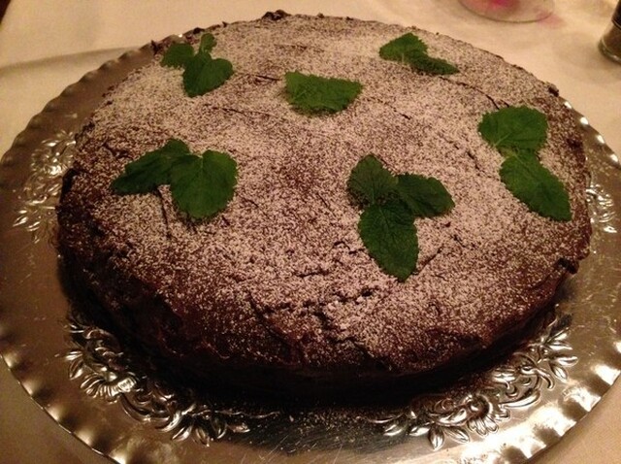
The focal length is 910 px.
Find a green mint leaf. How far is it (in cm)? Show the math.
Location: (390, 237)
Edges: (377, 204), (406, 279)
Apparent span = √((406 - 377)² + (279 - 204)²) = 80 px
True span ≈ 3.5 cm
Depth = focal length · true span / apparent span = 910 · 3.5 / 80 = 39.8 cm
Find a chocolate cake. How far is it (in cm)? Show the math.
Location: (306, 211)
Edges: (61, 218), (585, 203)
Apparent span = √((585 - 61)² + (218 - 203)²) = 524 px
True span ≈ 23.7 cm
Depth = focal length · true span / apparent span = 910 · 23.7 / 524 = 41.2 cm
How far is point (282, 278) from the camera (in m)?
0.39
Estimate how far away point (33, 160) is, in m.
0.49
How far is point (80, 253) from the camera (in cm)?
41.6
